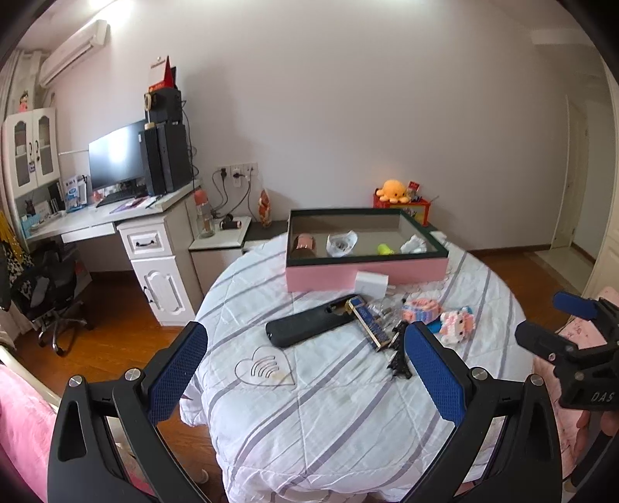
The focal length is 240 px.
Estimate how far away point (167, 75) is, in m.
0.83
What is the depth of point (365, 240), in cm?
51.9
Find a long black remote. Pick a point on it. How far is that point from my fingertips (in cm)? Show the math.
Where the fingertips would meet: pixel (302, 316), depth ≈ 13.1 cm
Long black remote: pixel (310, 323), depth ≈ 29.9 cm
Forward = object depth − fingertip depth = 29.9 − 13.1 = 16.8 cm
Right of the fingertips ≈ 0.9 cm
Down from the fingertips ≈ 5.4 cm
Total distance = √(forward² + right² + down²) = √(16.8² + 0.9² + 5.4²) = 17.7 cm
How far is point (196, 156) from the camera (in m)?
1.28
